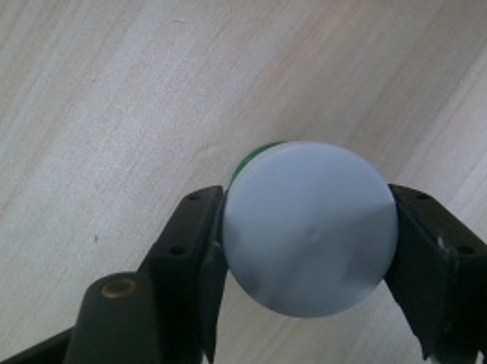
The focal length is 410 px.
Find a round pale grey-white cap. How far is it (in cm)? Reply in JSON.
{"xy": [311, 210], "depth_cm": 8.9}
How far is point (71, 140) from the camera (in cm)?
13.5
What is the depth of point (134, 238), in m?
0.142
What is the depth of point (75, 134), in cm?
13.5
